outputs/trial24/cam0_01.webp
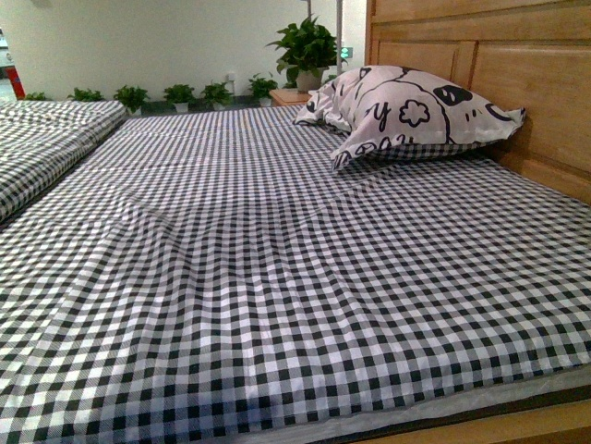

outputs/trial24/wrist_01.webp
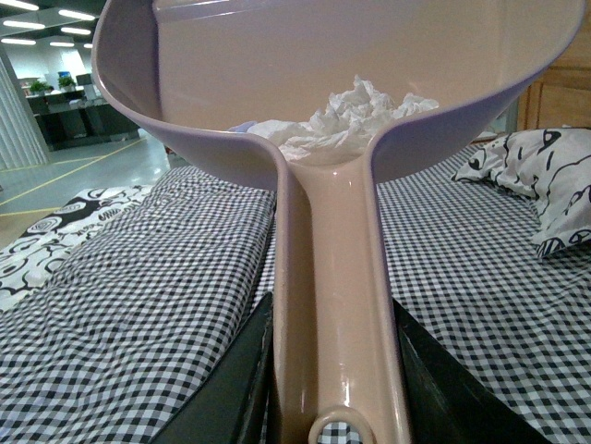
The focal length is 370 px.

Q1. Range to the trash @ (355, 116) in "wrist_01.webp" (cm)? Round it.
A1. 17

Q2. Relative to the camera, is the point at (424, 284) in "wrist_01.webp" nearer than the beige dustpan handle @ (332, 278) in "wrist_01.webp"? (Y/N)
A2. N

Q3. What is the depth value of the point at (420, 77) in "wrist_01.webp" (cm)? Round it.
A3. 19

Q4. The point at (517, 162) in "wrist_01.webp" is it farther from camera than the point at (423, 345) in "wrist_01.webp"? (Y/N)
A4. Y

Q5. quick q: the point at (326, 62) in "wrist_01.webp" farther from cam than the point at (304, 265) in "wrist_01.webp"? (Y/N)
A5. Y

